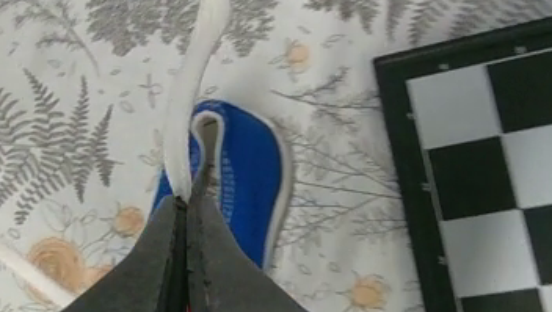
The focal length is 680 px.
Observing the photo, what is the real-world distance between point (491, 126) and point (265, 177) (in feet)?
0.361

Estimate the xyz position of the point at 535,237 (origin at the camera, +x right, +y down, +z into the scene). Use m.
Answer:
(0.116, 0.037, 0.327)

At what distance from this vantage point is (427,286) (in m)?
0.334

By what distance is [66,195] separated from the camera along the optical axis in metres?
0.401

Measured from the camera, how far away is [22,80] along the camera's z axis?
41.8 centimetres

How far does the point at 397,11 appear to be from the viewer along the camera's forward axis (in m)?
0.375

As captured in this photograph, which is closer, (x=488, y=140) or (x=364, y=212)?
(x=488, y=140)

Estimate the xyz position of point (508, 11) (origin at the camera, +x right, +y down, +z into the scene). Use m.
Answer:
(0.118, -0.075, 0.363)

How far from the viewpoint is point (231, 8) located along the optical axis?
0.395m

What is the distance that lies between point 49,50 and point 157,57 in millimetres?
75

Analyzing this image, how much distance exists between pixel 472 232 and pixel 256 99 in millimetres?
134

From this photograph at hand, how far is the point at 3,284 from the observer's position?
0.402 metres

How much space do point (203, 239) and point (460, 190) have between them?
0.793 feet

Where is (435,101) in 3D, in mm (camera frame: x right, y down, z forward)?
(77, -27, 344)

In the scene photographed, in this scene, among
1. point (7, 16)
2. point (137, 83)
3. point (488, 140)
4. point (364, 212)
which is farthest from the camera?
point (7, 16)

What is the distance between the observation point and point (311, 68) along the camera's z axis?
38.0 cm

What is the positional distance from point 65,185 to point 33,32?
0.104 meters

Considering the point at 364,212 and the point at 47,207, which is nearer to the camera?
the point at 364,212

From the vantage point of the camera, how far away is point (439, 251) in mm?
334

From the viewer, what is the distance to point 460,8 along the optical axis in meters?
0.368

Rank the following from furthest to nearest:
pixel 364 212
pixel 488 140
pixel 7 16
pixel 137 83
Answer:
pixel 7 16 → pixel 137 83 → pixel 364 212 → pixel 488 140

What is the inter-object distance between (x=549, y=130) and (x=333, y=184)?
0.107 metres
